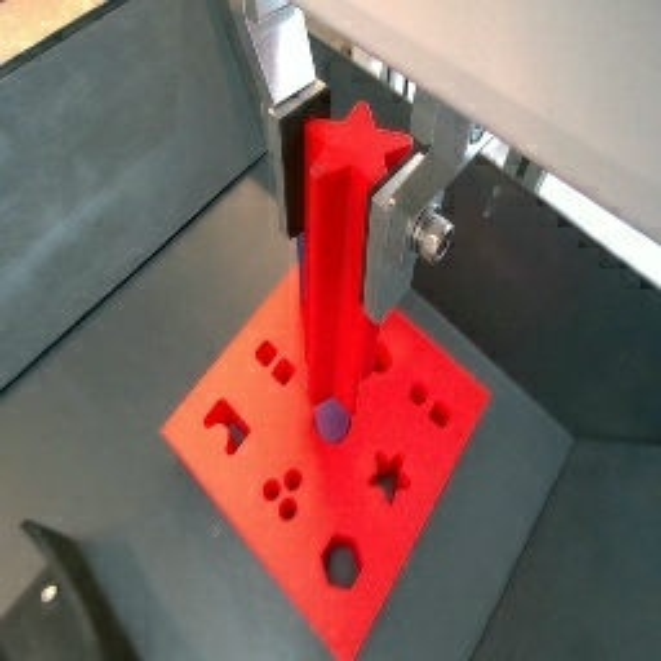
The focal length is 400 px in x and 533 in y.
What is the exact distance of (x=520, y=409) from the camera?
0.447 metres

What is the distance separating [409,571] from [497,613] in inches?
3.20

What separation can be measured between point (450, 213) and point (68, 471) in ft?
1.487

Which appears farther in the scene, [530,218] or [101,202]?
[101,202]

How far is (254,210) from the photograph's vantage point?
56.1 centimetres

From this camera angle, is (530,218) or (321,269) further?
(530,218)

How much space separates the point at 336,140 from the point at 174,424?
12.63 inches

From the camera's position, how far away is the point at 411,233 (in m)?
0.108

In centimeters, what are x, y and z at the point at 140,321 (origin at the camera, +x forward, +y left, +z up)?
(49.2, 22.3, 0.8)

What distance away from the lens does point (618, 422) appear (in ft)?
1.285

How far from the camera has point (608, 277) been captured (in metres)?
0.343

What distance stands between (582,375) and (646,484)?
0.086 meters

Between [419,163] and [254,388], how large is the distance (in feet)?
1.037

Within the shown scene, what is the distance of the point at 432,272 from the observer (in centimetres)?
47.5

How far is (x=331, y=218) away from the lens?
0.130 m

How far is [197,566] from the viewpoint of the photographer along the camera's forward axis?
386 millimetres

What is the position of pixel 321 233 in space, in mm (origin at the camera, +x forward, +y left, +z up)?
(132, 1, 24)

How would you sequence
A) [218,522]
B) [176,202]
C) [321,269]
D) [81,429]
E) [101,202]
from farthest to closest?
1. [176,202]
2. [101,202]
3. [81,429]
4. [218,522]
5. [321,269]

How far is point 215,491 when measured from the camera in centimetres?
36.4

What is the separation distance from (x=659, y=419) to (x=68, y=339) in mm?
627

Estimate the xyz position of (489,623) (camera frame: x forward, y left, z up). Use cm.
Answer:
(36.7, -15.3, -20.2)

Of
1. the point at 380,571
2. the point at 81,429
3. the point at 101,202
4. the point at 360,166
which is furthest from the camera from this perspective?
the point at 101,202

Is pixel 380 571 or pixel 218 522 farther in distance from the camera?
pixel 218 522
